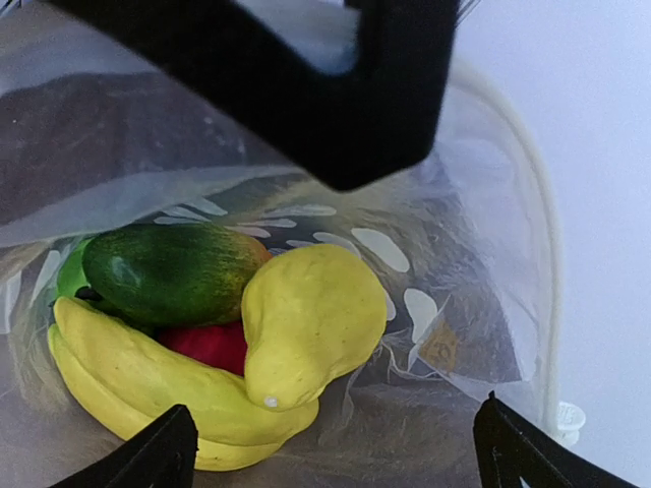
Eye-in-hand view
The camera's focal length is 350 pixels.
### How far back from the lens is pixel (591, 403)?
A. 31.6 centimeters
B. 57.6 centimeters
A

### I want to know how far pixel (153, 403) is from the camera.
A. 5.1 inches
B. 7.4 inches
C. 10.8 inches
A

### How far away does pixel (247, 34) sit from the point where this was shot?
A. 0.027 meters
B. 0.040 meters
A

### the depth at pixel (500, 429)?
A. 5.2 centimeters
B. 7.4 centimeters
B

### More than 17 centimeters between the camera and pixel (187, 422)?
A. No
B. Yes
A

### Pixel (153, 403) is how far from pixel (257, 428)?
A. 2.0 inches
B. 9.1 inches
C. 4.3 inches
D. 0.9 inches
A

